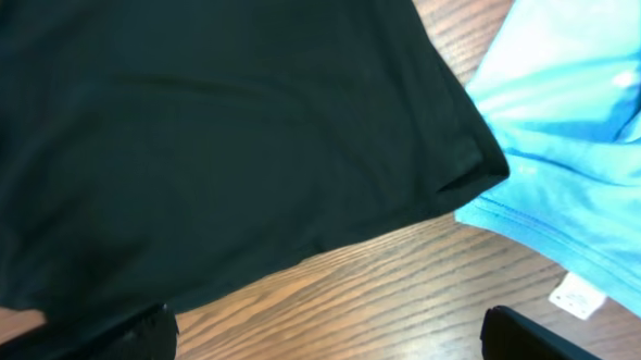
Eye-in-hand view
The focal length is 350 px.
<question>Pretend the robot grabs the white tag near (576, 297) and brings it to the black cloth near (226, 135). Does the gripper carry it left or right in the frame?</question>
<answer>left</answer>
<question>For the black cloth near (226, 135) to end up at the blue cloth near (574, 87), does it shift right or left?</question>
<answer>right</answer>
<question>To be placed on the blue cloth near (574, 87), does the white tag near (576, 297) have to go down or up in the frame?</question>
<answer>up</answer>
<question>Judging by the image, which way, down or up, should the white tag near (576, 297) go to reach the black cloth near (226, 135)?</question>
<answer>up</answer>
